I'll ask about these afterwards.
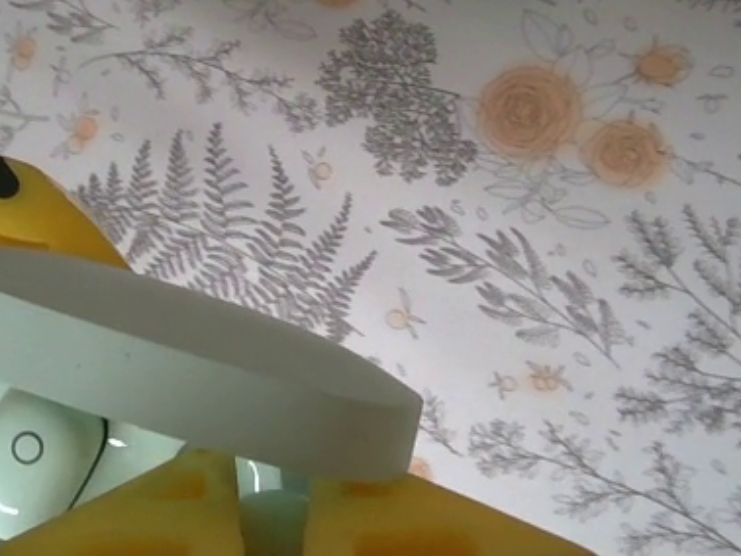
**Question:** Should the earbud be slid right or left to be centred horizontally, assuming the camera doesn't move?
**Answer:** right

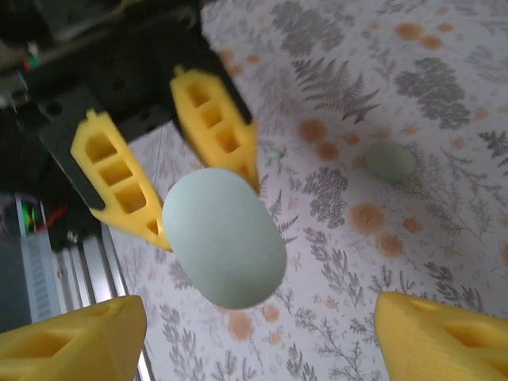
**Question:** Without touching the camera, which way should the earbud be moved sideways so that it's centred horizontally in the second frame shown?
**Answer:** left

